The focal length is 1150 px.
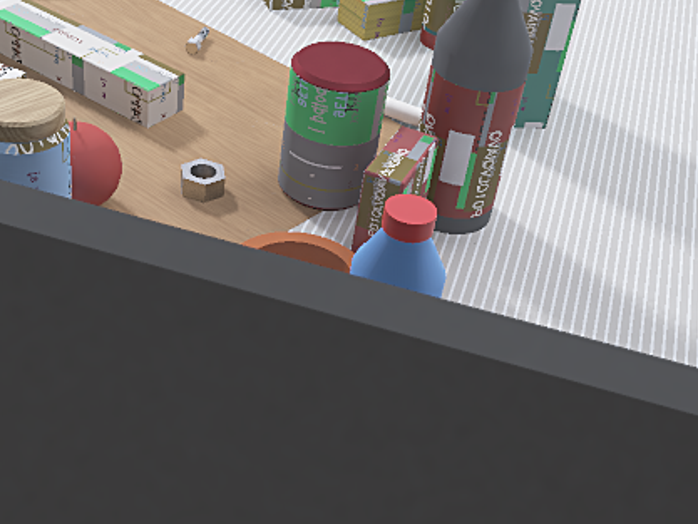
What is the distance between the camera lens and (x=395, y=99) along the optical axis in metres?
1.050

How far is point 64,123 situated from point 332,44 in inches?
9.14

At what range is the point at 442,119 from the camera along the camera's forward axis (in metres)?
0.839

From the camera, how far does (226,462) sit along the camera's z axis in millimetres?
361

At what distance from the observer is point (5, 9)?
3.327 ft

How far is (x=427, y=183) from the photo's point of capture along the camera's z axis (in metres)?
0.849

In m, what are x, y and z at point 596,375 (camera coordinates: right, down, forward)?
(0.067, 0.031, 0.310)

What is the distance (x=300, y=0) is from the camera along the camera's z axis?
1.169m

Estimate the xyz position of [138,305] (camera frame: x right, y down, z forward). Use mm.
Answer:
(-62, 13, 333)

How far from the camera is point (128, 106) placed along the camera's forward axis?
955 mm

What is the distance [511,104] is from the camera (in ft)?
2.733

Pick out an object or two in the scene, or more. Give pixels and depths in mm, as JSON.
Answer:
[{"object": "can", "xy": [332, 123], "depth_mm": 841}]
